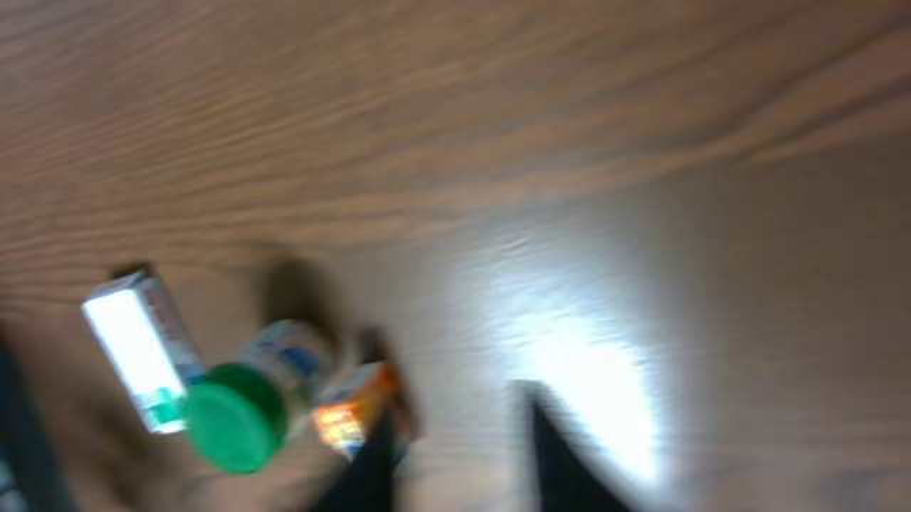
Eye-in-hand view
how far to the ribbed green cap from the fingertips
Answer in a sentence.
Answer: The ribbed green cap is located 0.218 meters from the end effector's fingertips.
